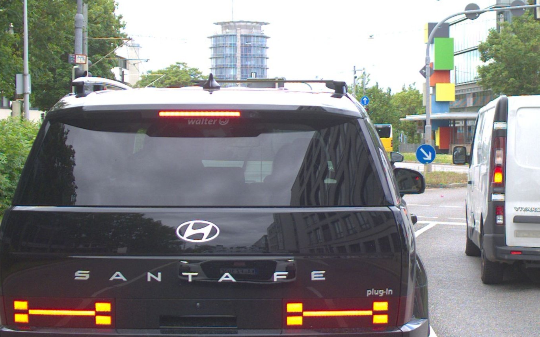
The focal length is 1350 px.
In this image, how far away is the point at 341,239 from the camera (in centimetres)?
517

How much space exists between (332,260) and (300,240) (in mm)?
410

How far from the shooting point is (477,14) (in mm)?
48041

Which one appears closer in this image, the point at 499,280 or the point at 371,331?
the point at 371,331

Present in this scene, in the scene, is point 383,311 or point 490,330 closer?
point 383,311

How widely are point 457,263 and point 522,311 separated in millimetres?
4416

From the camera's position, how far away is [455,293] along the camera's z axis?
1299 centimetres

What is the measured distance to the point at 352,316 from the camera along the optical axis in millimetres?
5244

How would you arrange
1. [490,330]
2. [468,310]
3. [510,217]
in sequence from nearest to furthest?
[490,330], [468,310], [510,217]

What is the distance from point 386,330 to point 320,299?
0.32 meters

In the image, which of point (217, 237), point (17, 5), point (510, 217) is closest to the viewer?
point (217, 237)

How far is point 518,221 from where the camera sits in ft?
42.6

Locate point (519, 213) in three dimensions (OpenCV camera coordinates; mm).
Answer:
(2400, 427, 12952)

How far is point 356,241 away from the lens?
17.1ft

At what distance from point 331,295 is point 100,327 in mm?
908

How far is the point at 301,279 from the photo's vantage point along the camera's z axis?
17.1 feet

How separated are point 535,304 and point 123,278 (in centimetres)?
774

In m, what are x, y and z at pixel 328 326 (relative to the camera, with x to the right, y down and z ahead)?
(0.22, 0.59, 5.10)

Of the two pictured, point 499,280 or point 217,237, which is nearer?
point 217,237

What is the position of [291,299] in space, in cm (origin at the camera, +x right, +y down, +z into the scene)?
(8, 50, 521)

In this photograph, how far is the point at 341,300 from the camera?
516 centimetres

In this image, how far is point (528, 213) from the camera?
1297cm

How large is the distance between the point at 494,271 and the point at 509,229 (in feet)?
3.08
